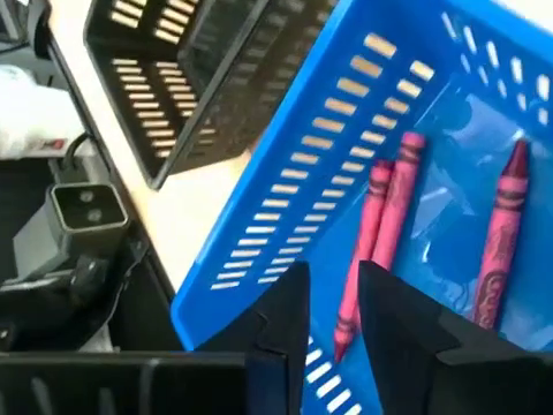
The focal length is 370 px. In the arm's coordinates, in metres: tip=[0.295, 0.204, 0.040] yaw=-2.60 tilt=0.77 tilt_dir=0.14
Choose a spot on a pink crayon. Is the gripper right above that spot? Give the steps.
Pink crayon: pixel (513, 180)
Going straight down, the gripper lands at: (407, 250)
Error right in the image ≈ 0.036 m
Error up in the image ≈ 0.027 m
Image right, in the arm's axes = (cos(yaw), sin(yaw)) = (cos(-2.60), sin(-2.60)) = (-0.857, -0.516)
Image up, in the arm's axes = (-sin(yaw), cos(yaw)) = (0.516, -0.857)
Move = error right × image right + error up × image up = 0.036 × (-0.857, -0.516) + 0.027 × (0.516, -0.857) = (-0.017, -0.042) m
Target = tip + move = (0.295, 0.204) + (-0.017, -0.042) = (0.278, 0.162) m
Length of the move = √((-0.017)² + (-0.042)²) = 0.045 m
Lined up (within 0.02 m)? 0.045 ≥ 0.02, so no
